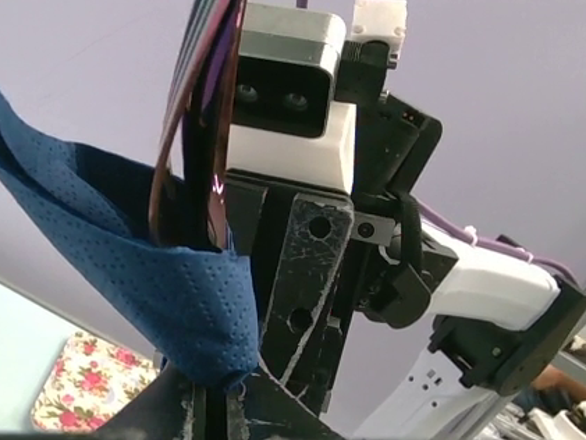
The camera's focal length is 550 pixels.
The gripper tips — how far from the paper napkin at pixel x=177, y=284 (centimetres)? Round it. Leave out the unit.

5

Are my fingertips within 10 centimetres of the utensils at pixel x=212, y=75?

yes

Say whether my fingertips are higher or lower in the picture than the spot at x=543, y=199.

lower

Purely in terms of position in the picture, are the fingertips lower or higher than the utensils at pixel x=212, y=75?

lower

